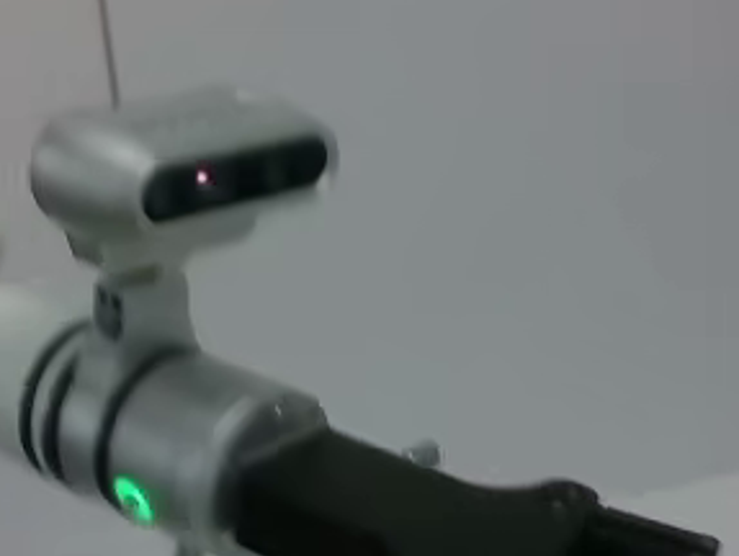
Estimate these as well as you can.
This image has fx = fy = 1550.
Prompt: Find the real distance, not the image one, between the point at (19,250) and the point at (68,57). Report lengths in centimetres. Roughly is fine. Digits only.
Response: 10

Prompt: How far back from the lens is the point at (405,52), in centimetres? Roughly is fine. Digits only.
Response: 84

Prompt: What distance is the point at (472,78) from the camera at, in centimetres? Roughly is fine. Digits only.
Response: 86

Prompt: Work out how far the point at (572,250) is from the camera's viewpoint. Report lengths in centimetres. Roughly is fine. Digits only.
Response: 89

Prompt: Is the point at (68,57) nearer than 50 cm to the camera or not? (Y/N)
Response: N

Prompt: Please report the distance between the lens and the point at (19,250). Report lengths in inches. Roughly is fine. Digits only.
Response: 31

